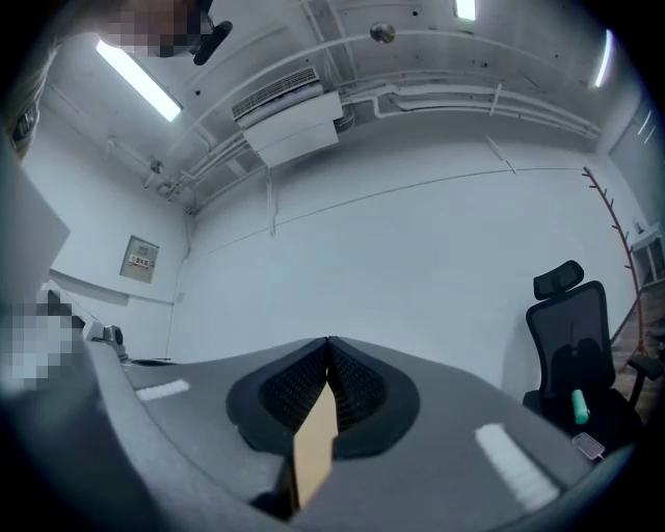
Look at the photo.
Please give distance of the surface at (269, 190) from the surface at (315, 312). (in m)
The real-world distance between the surface at (269, 190) and the surface at (315, 312) is approximately 1.42 m.

Please give distance of the surface at (309, 124) from the surface at (235, 341). (in m)
The real-world distance between the surface at (309, 124) and the surface at (235, 341) is approximately 2.19 m.

Please give distance of the surface at (398, 142) from the surface at (209, 206). (in m)
The real-world distance between the surface at (398, 142) and the surface at (209, 206) is approximately 2.88 m.

Estimate depth: the surface at (269, 190). (in m)
Measured from the camera, the surface at (269, 190) is 1.65 m away.

